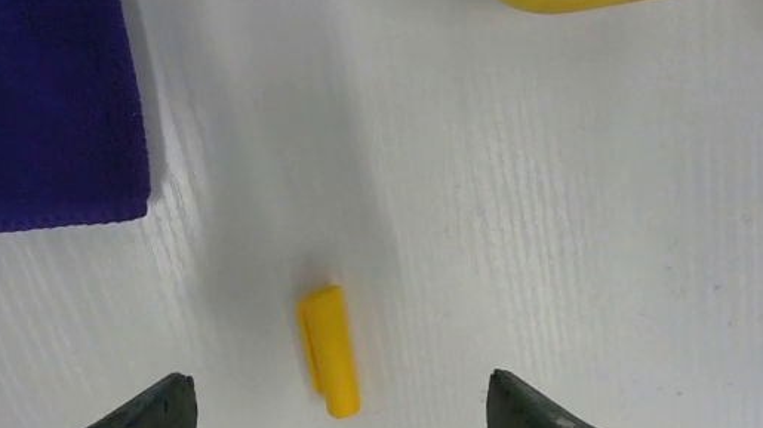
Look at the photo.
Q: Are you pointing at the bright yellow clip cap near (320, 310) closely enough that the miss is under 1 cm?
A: nope
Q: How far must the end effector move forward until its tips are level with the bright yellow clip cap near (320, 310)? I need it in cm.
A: 3.9 cm
